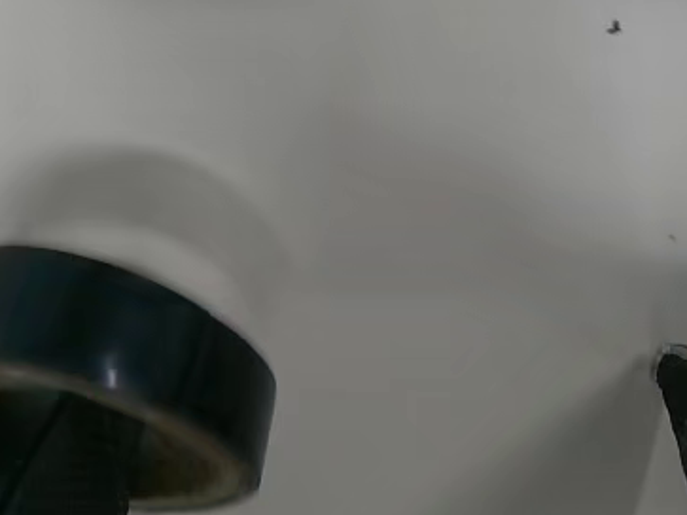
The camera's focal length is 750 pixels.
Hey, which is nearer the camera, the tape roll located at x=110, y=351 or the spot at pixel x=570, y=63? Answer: tape roll located at x=110, y=351
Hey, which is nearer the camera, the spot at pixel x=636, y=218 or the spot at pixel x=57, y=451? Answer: spot at pixel x=57, y=451
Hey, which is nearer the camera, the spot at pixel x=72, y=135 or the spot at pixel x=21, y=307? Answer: spot at pixel x=21, y=307
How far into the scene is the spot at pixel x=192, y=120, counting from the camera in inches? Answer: 3.7
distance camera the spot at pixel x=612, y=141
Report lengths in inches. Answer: 3.9
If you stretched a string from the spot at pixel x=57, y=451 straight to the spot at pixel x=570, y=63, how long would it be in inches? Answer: 3.0
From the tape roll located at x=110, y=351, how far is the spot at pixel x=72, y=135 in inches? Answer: 1.5
